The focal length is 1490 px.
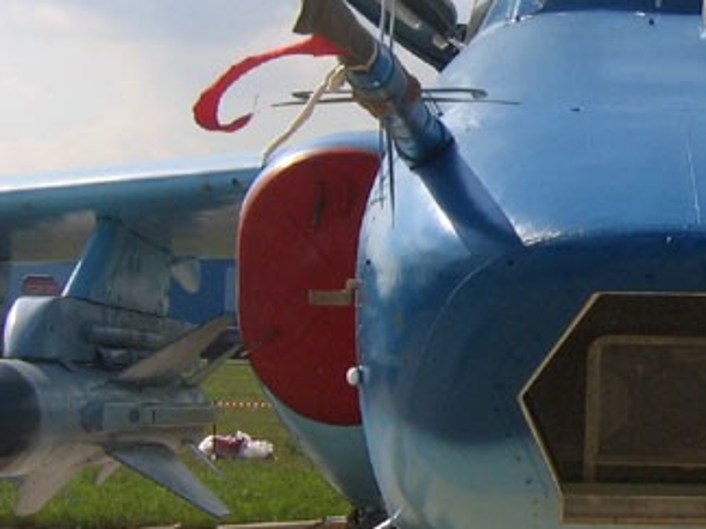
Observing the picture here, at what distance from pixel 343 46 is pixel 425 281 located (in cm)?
58

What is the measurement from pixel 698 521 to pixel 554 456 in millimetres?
359

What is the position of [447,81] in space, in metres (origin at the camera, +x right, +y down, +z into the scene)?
(0.30, -0.57, 4.67)

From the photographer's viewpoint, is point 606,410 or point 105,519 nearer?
point 606,410

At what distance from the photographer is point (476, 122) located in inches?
156

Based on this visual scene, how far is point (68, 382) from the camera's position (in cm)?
704

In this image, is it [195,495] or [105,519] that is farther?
[105,519]

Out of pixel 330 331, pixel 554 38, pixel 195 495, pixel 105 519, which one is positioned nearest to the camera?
pixel 554 38

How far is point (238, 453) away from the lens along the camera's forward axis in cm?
2323

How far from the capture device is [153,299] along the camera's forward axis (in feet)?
28.2

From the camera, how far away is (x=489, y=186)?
354cm

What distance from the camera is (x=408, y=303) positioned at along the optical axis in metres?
3.56

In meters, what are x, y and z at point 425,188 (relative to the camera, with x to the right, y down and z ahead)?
(0.18, -0.19, 3.71)

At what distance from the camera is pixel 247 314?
5686 mm

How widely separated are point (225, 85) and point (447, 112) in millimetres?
622

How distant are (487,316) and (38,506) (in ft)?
14.2

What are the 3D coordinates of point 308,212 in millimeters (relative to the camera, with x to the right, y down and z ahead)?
(-160, -192, 5557)

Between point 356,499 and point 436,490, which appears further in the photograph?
point 356,499

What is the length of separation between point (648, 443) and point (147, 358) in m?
4.43

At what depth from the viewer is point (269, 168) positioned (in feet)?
18.5

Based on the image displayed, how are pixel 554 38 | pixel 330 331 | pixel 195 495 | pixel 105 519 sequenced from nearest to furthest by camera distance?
pixel 554 38, pixel 330 331, pixel 195 495, pixel 105 519

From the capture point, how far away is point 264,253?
5.60m

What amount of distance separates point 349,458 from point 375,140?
3.97 feet
